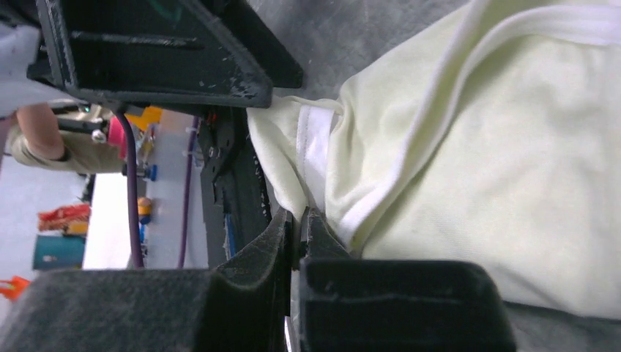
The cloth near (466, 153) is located 0.08 m from the end effector's fingertips.
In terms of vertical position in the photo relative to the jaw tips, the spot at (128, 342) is further down.
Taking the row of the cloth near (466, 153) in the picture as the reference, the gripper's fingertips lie below it.
